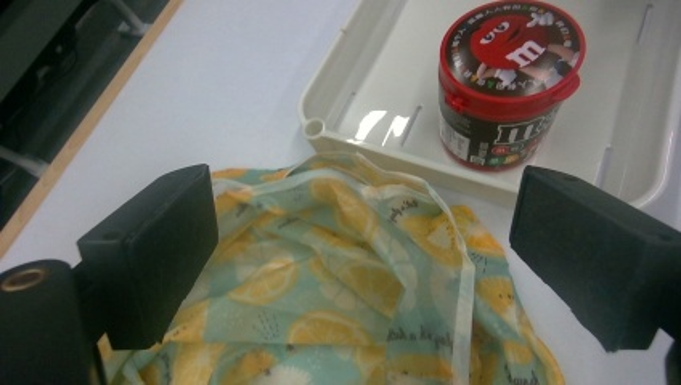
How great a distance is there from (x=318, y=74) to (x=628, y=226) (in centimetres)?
22.0

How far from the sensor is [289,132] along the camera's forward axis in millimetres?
285

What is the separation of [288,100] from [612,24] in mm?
246

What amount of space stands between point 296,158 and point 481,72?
150 millimetres

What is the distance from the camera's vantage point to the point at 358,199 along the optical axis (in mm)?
177

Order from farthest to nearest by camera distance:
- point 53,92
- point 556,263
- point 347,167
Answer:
point 53,92 > point 347,167 > point 556,263

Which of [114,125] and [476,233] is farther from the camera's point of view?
[114,125]

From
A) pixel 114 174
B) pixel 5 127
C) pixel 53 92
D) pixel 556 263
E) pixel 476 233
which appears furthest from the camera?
pixel 53 92

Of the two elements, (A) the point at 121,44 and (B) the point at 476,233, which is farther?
(A) the point at 121,44

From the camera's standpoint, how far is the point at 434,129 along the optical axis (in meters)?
0.248

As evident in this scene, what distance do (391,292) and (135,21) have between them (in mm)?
1812

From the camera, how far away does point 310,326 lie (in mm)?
197

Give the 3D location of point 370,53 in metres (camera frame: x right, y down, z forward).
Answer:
(0.025, -0.117, 0.292)

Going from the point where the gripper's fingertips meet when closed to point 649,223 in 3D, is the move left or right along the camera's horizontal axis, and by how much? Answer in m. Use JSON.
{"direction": "right", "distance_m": 0.048}

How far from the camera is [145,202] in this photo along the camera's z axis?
7.5 centimetres

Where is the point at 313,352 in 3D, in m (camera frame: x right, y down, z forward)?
(-0.016, 0.095, 0.207)

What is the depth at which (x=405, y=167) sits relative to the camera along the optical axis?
0.210 metres

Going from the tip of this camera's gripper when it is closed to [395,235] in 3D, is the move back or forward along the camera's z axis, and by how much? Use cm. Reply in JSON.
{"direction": "forward", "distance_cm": 5.9}

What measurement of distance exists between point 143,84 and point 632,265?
0.424m

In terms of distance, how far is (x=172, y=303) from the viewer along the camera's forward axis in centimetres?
7.5

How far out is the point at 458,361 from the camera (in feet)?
0.482

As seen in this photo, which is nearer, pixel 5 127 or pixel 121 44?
pixel 5 127

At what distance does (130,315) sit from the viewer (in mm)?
65

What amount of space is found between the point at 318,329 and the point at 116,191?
0.235 meters

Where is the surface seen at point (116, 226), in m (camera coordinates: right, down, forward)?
(-0.043, 0.006, 0.066)

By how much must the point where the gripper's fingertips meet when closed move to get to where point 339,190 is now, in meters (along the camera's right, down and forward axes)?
(-0.010, -0.003, 0.068)

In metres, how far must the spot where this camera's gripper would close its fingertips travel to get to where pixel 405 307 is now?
0.061
